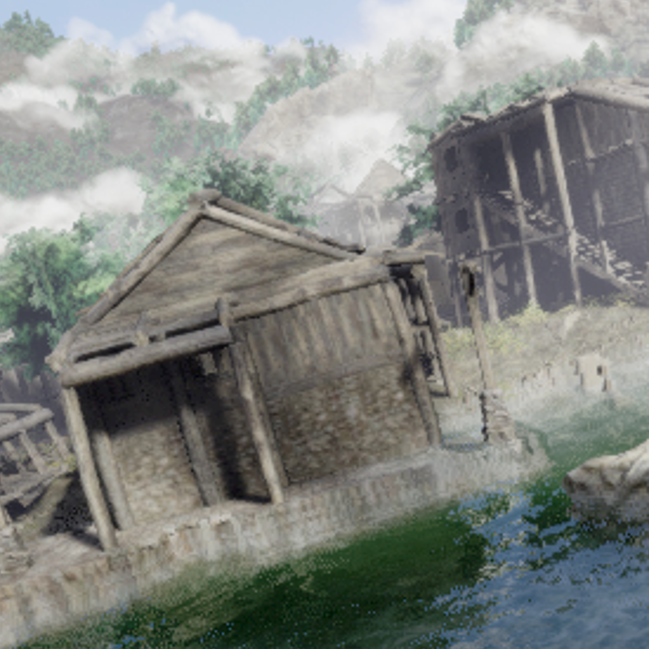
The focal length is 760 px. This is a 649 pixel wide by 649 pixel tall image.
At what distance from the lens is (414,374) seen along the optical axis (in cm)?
2301

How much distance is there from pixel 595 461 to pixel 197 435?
11.9m

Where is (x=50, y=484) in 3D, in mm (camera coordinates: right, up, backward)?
(-11328, -6868, -31692)

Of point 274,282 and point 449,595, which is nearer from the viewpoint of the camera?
point 449,595

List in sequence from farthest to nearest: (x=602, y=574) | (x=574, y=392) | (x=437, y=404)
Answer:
(x=437, y=404) → (x=574, y=392) → (x=602, y=574)

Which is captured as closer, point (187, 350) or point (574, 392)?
point (187, 350)

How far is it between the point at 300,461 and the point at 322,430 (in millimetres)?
1144

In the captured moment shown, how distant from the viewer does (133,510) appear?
2244 centimetres

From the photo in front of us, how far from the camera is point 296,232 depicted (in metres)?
25.3

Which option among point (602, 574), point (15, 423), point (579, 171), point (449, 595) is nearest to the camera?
point (602, 574)

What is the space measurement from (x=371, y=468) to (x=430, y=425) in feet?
8.04

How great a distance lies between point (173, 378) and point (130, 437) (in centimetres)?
223

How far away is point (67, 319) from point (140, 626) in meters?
28.8

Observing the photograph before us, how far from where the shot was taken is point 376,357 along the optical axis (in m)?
23.0

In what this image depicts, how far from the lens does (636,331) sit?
94.7ft

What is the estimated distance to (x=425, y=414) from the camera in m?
23.0

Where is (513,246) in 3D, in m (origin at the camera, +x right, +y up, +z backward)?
(8.67, 3.30, -34.97)

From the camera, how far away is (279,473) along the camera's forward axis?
22464 millimetres

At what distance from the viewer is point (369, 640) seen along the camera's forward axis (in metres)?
13.2

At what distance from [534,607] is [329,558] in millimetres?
6967

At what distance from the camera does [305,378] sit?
74.9 ft

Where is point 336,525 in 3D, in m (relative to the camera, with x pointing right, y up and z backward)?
(0.35, -5.69, -20.59)

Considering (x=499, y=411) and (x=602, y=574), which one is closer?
(x=602, y=574)
